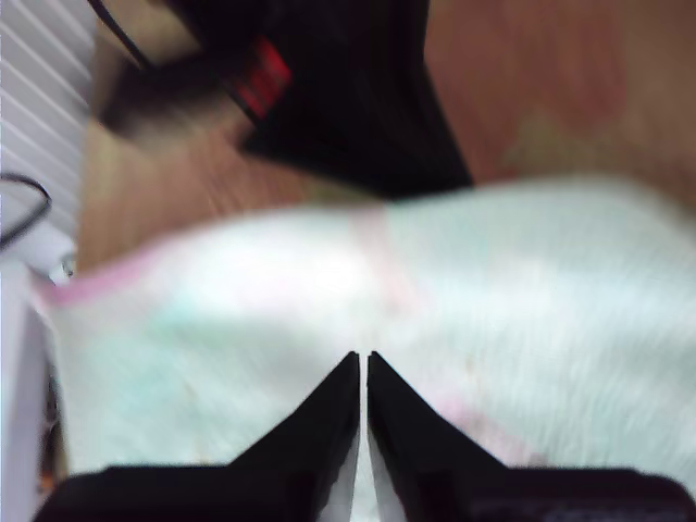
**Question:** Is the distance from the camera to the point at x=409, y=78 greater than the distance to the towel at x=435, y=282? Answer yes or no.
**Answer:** No.

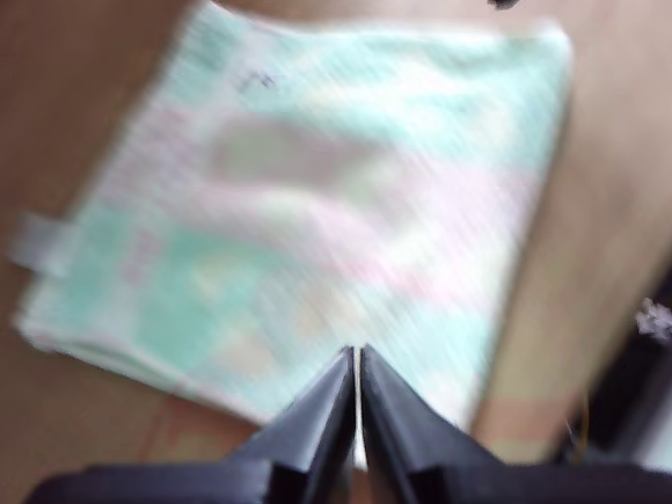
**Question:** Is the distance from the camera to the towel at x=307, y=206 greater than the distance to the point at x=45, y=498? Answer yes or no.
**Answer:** Yes.

